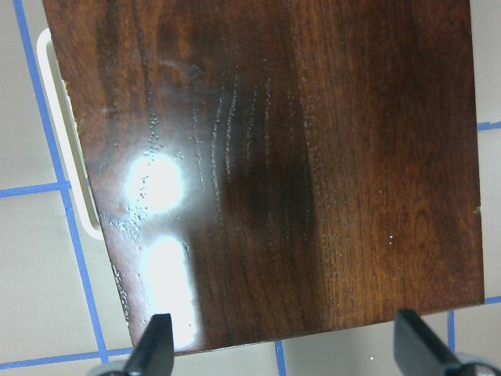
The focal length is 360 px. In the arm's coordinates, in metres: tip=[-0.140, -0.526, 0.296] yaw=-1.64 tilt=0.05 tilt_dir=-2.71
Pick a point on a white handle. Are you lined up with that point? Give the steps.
White handle: at (81, 200)
Spot straight below the gripper: (268, 251)
Offset right in the picture: about -0.168 m
Offset up in the picture: about 0.023 m
Picture right, in the arm's axes = (cos(yaw), sin(yaw)) = (cos(-1.64), sin(-1.64)) = (-0.069, -0.998)
Picture up, in the arm's axes = (-sin(yaw), cos(yaw)) = (0.998, -0.069)
Move = offset right * picture right + offset up * picture up = -0.168 * (-0.069, -0.998) + 0.023 * (0.998, -0.069) = (0.035, 0.166) m
New position = tip + move = (-0.140, -0.526) + (0.035, 0.166) = (-0.105, -0.360) m
Length of the move = sqrt(0.035^2 + 0.166^2) = 0.170 m
Lined up (within 0.02 m)? 0.170 >= 0.02, so no
